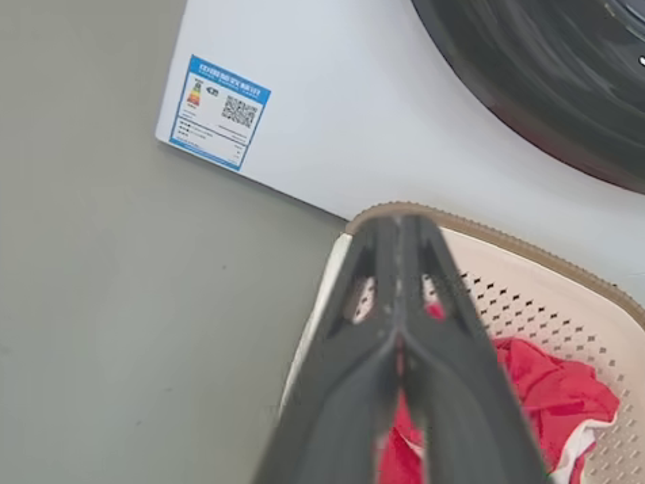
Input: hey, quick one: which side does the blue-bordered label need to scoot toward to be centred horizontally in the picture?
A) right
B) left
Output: A)
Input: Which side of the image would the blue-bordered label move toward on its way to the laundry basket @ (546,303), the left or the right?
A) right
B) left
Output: A)
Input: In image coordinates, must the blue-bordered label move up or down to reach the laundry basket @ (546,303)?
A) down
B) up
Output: A)
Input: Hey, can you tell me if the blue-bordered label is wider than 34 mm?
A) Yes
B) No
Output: A)
